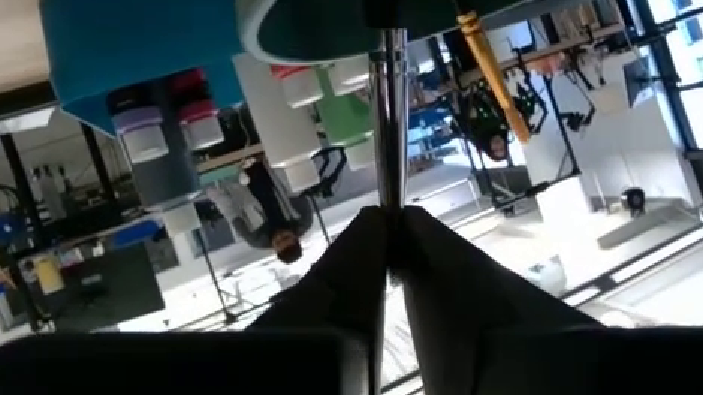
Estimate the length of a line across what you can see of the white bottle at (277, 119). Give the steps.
True size ~ 4.2 cm
Opposite edges: (257, 127), (302, 111)
Apparent size = sqrt((302 - 257)**2 + (127 - 111)**2) = 48 px
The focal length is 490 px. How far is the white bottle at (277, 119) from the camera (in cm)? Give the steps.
Distance from the camera = focal length * true size / apparent size = 490 * 4.2 / 48 = 42.9 cm
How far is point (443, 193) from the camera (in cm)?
431.7
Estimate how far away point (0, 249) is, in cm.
331.1
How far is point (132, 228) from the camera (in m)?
3.12
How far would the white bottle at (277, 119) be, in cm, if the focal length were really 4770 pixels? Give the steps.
Distance from the camera = focal length * true size / apparent size = 4770 * 4.2 / 48 = 417.4 cm
